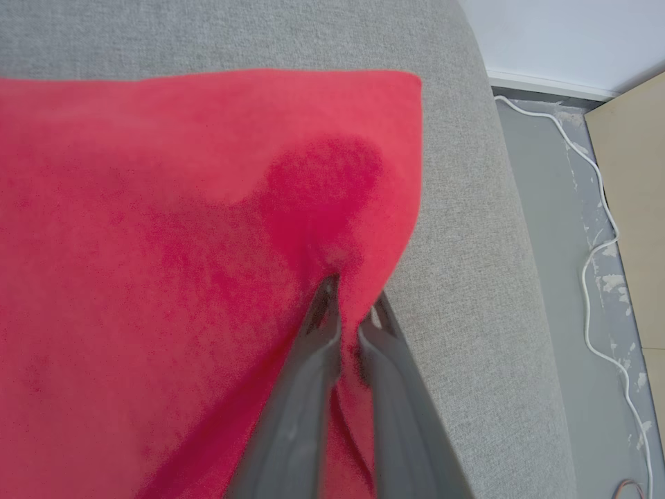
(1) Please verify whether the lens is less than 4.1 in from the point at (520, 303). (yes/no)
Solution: No.
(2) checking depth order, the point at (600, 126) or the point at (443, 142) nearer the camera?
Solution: The point at (443, 142).
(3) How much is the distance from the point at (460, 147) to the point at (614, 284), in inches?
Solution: ~25.0 in.
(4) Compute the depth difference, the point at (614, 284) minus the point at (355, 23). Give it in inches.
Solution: ~15.9 in.
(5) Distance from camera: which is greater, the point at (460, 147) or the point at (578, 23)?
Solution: The point at (578, 23).
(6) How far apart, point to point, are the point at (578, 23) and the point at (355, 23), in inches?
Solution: ~17.1 in.
